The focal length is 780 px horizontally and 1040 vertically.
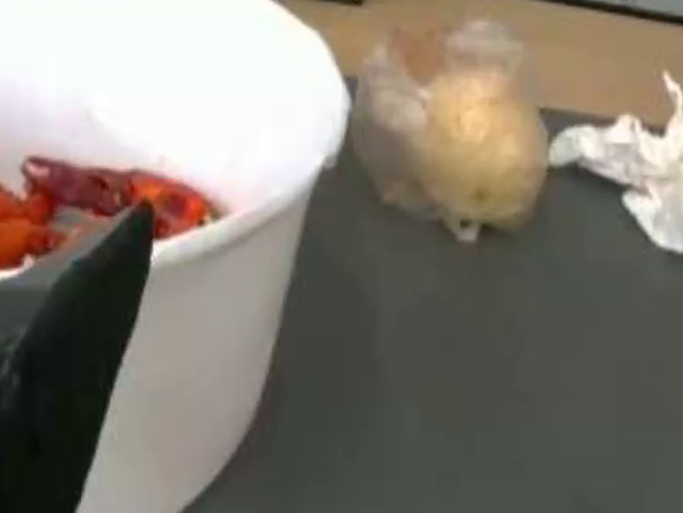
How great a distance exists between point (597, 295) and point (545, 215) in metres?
0.06

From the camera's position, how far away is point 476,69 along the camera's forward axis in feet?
1.29

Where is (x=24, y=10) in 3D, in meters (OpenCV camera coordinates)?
(-0.130, -0.076, 0.325)

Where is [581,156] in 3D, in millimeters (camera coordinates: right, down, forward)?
(146, -45, 457)

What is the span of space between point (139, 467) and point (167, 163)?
0.13 m

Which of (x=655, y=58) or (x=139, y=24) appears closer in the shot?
(x=139, y=24)

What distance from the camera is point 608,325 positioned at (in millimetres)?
360

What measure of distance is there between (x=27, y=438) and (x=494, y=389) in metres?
0.25

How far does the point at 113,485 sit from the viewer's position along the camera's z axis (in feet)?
0.69

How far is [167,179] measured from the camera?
12.68 inches

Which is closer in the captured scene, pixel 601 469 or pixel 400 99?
pixel 601 469

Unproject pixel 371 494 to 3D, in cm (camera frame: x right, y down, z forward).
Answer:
(1.1, 6.2, 26.7)

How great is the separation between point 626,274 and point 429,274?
11.0cm

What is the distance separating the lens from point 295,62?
0.29 m

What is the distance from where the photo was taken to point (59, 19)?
1.075 feet

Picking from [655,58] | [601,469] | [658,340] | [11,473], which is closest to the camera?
[11,473]

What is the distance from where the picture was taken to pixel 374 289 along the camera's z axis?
0.36 meters

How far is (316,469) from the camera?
0.27m

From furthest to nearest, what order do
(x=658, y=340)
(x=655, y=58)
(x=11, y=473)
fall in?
1. (x=655, y=58)
2. (x=658, y=340)
3. (x=11, y=473)

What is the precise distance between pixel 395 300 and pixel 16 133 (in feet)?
0.56

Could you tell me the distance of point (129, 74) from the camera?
32.8 cm

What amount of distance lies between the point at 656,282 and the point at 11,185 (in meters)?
0.31
